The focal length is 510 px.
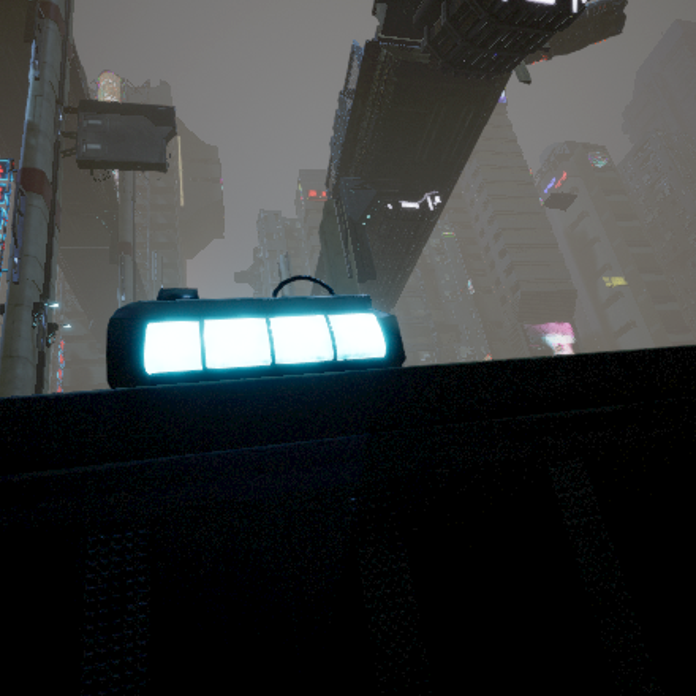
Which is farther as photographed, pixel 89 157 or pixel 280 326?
pixel 89 157

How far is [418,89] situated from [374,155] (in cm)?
330

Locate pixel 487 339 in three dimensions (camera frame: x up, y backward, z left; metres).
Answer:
(1.19, -71.41, -20.19)

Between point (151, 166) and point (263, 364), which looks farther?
point (151, 166)

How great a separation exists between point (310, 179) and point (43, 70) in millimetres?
53202

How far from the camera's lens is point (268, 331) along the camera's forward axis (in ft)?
7.74

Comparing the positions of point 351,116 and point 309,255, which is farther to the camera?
point 309,255

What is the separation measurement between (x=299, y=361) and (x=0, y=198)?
20.4 metres

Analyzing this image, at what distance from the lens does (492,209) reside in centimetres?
7406

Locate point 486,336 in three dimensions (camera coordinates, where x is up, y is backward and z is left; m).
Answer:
(1.65, -71.81, -20.07)

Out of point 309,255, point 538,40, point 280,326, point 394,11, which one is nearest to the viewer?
point 280,326

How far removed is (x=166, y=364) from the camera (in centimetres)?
218

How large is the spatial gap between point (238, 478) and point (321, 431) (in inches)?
17.5

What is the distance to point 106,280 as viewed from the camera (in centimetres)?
4586

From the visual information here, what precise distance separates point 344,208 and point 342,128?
5487 mm

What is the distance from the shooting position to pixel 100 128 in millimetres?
21561

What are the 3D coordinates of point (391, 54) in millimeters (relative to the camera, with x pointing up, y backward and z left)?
(10010, -17680, -1542)

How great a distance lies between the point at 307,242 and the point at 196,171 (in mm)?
20670

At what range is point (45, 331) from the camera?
668 inches

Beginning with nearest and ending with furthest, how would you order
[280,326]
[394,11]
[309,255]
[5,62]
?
[280,326]
[394,11]
[5,62]
[309,255]

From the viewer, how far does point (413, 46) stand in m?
18.1

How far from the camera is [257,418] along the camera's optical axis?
2200mm

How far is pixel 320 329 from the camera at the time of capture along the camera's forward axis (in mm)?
2412
